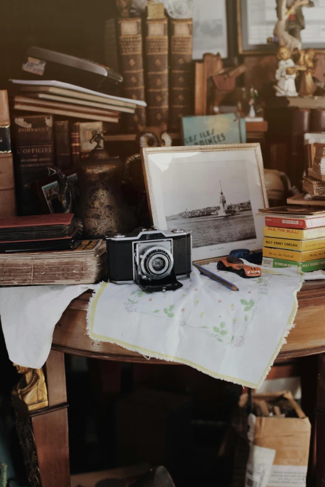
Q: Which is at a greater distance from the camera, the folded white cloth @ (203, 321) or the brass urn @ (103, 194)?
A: the brass urn
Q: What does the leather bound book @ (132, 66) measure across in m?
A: about 0.04 metres
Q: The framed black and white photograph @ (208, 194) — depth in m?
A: about 1.40 metres
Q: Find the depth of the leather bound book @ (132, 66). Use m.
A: about 1.52 metres
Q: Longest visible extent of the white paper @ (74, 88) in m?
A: about 0.26 metres
